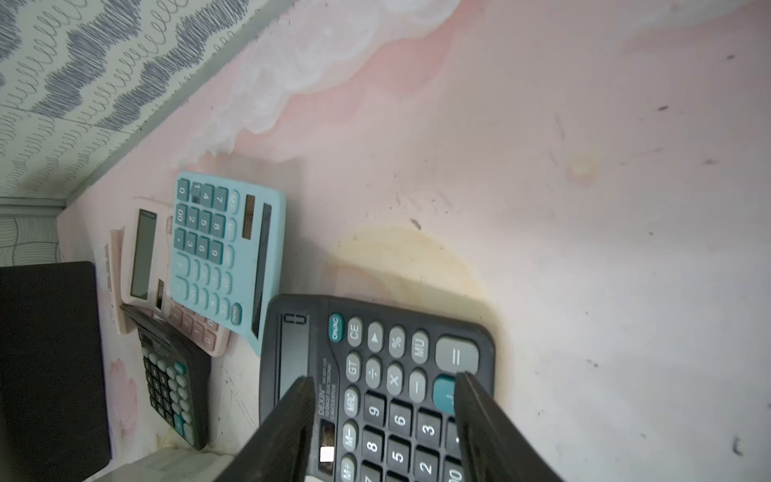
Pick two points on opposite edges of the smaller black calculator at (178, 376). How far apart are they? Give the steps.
Real span ≈ 13.9 cm
Edge pixels: (162, 322), (201, 448)
Span in the image = sqrt((201 - 162)^2 + (448 - 322)^2) = 132 px
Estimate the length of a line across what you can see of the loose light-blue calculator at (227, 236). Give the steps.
Real span ≈ 11.5 cm
Edge pixels: (219, 323), (233, 180)
Span in the image = sqrt((233 - 219)^2 + (323 - 180)^2) = 144 px
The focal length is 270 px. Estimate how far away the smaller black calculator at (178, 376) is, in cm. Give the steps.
Distance from the camera = focal length * real span / span in the image = 270 * 13.9 / 132 = 28.4 cm
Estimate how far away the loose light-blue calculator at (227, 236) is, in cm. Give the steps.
Distance from the camera = focal length * real span / span in the image = 270 * 11.5 / 144 = 21.6 cm
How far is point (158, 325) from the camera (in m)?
0.266
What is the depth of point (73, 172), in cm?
49.5
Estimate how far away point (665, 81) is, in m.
0.116
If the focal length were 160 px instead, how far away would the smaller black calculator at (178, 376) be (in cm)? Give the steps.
Distance from the camera = focal length * real span / span in the image = 160 * 13.9 / 132 = 16.8 cm
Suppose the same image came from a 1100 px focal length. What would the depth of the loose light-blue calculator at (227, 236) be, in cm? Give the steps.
Distance from the camera = focal length * real span / span in the image = 1100 * 11.5 / 144 = 87.8 cm
